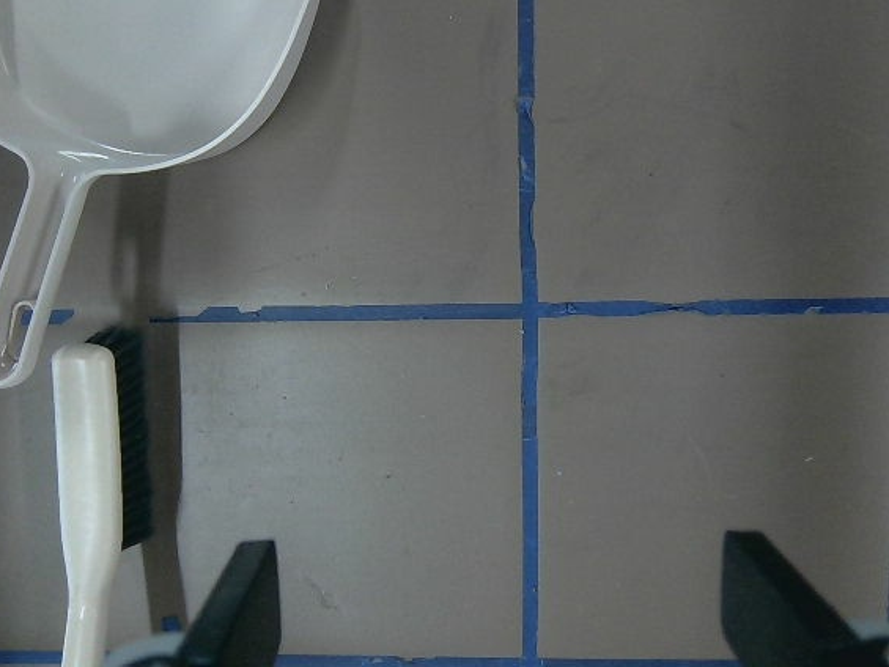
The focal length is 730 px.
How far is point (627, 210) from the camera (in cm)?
46.0
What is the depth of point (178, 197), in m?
0.47
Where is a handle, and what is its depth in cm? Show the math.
Position in the image: (5, 351)
Edges: (2, 268), (57, 285)
Size in the image = √((57 − 2)² + (285 − 268)²) = 58 px
Real size ≈ 3.0 cm
Distance from the camera = focal length × real size / size in the image = 730 × 3.0 / 58 = 37.8 cm
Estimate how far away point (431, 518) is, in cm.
48.6
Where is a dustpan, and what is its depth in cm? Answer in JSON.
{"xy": [110, 41], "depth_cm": 46.6}
